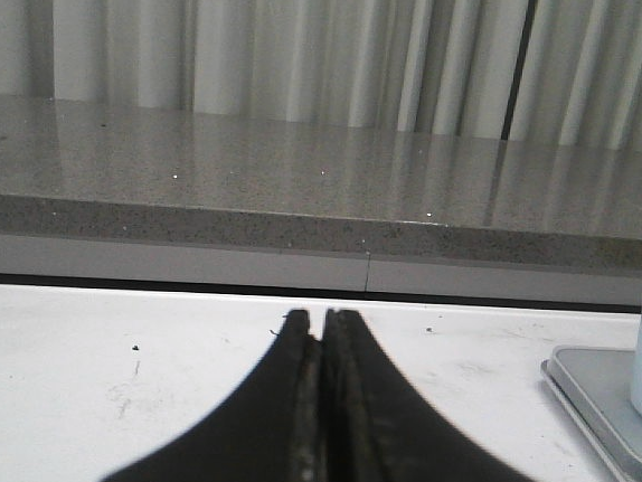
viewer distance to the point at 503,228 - 23.2 inches.
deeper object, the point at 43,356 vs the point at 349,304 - The point at 349,304.
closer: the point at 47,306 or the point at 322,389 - The point at 322,389.
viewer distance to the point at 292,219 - 22.4 inches.
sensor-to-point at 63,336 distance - 19.3 inches.
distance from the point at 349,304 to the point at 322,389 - 19.4 inches.
